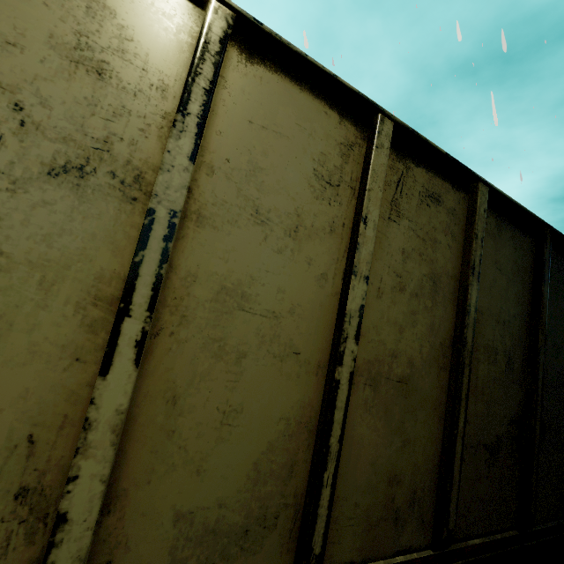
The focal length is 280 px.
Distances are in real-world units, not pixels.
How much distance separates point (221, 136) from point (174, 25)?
55 cm

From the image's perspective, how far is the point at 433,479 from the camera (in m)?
2.05

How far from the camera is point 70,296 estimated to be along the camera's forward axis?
3.79 feet

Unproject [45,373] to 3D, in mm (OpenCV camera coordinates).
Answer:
(-928, 358, 1106)

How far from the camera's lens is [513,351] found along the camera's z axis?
261 centimetres

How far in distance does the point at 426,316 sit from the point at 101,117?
2287 millimetres

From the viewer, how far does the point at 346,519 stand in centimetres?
170

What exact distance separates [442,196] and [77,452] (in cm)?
274

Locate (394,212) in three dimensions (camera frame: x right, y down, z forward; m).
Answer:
(0.80, -0.49, 2.01)

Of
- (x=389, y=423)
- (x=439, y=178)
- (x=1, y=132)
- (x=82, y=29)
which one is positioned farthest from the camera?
(x=439, y=178)

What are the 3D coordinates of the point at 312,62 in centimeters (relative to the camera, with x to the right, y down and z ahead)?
(18, -128, 164)

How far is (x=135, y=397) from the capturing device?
48.8 inches

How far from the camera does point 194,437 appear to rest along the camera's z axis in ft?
4.39

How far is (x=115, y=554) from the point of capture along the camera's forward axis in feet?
3.86

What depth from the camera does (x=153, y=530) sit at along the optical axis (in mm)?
1244

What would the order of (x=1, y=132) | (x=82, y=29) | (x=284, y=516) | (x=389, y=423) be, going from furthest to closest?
(x=389, y=423)
(x=284, y=516)
(x=82, y=29)
(x=1, y=132)

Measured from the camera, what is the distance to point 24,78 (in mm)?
1124

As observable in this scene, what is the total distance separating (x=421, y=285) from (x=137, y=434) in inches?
78.2

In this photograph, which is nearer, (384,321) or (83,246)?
(83,246)

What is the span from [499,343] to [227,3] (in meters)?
3.14

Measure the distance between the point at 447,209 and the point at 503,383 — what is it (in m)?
1.64

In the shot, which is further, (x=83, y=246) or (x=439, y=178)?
(x=439, y=178)
